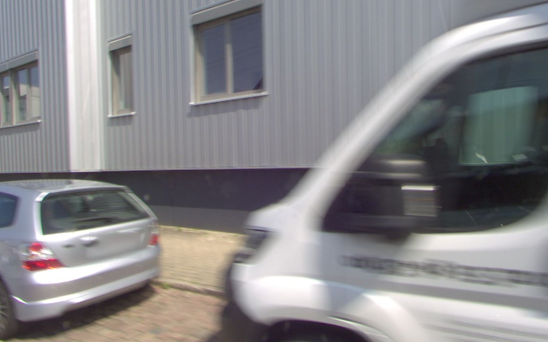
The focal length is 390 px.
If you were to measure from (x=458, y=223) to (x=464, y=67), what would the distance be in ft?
6.76

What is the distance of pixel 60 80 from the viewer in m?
9.67

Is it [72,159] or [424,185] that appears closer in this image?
[424,185]

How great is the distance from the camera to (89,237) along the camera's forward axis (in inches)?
147

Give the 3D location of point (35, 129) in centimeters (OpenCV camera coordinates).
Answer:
(-643, -108, 1049)

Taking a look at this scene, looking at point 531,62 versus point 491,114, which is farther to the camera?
point 491,114

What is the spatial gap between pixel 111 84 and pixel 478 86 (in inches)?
383

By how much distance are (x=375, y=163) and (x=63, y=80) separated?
9.96m

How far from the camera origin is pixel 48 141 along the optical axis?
1003 centimetres

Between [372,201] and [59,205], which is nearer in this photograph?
[372,201]

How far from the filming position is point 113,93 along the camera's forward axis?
9.81 metres

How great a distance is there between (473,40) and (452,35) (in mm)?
85

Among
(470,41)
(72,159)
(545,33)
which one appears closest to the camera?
(545,33)

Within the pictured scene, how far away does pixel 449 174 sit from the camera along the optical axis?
1.58 m

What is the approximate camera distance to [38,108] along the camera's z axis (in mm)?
11864

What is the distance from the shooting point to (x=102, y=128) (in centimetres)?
1001

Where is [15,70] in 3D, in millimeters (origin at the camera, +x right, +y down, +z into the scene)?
(-7516, -2811, 11305)

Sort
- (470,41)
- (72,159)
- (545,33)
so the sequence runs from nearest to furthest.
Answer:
(545,33), (470,41), (72,159)

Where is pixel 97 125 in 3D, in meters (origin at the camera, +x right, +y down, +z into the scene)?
(-4.53, -1.13, 10.01)

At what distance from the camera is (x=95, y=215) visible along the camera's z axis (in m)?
4.39

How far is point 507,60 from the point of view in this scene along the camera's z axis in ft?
4.97

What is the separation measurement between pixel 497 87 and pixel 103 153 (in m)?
9.93

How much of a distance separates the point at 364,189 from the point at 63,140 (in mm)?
9665
